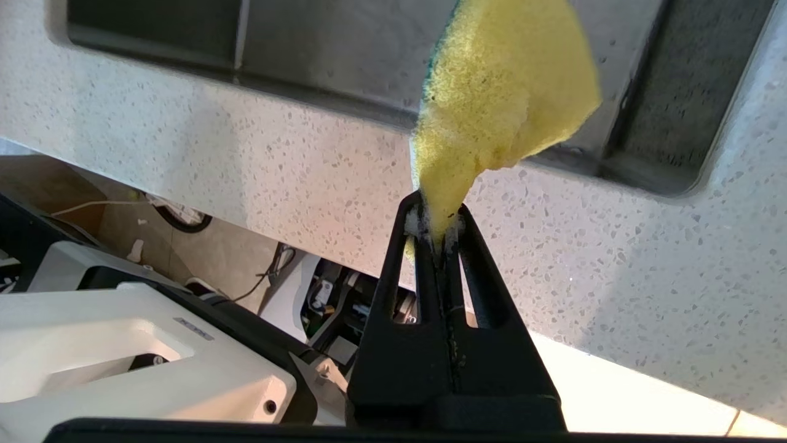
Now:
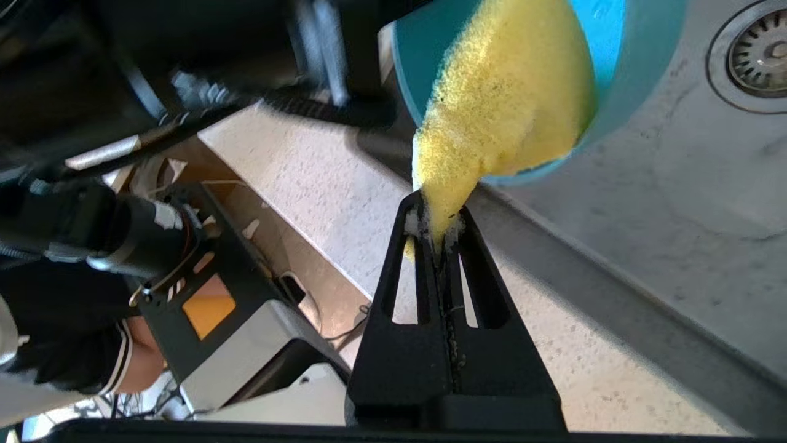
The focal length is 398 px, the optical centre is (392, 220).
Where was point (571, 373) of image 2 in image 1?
[303, 158]
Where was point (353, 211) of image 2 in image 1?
[84, 106]
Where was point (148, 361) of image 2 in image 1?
hidden
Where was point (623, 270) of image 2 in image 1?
[399, 99]
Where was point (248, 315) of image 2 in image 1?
[39, 268]
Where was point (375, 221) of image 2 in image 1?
[106, 105]
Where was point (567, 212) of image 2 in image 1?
[339, 66]
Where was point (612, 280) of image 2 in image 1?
[393, 112]
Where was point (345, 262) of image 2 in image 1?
[97, 161]
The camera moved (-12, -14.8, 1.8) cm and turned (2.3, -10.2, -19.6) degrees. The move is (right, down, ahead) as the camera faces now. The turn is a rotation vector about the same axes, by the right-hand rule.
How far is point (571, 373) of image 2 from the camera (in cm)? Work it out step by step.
Match in image 1: (303, 158)
Lens distortion: small
Corrected for the turn = (303, 158) rotated by (-2.3, 10.2, 19.6) degrees = (397, 161)
Parallax in y = 161 - 373 = -212 px
Pixels from centre = 161 - 220 = -59 px
Depth = (focal length · move down - pixels from centre · move ahead) / parallax = (398 · (-14.8) - (-59) · 1.8) / (-212) = (-5890.4 - (-106.2)) / (-212) = -5784.2 / (-212) = 27.3 cm
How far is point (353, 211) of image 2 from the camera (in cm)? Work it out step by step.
Match in image 1: (84, 106)
Lens distortion: small
Corrected for the turn = (84, 106) rotated by (-2.3, 10.2, 19.6) degrees = (232, 59)
Parallax in y = 59 - 211 = -152 px
Pixels from centre = 59 - 220 = -161 px
Depth = (focal length · move down - pixels from centre · move ahead) / parallax = (398 · (-14.8) - (-161) · 1.8) / (-152) = (-5890.4 - (-289.8)) / (-152) = -5600.6 / (-152) = 36.8 cm
